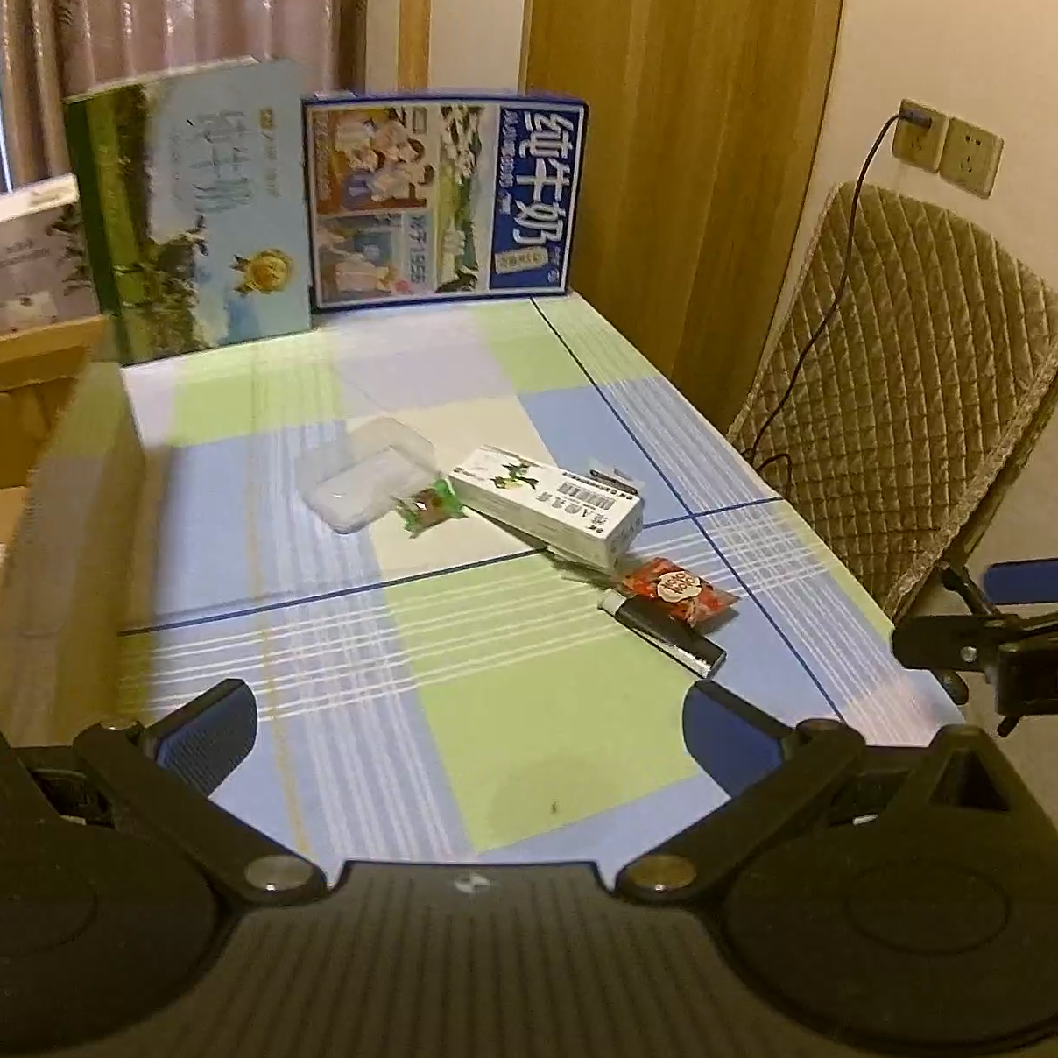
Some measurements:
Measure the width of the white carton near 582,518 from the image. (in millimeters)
47 mm
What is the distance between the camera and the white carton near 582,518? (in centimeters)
37.0 cm
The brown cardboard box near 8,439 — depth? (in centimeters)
39.7 cm
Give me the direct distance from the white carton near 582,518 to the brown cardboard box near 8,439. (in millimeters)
420 mm
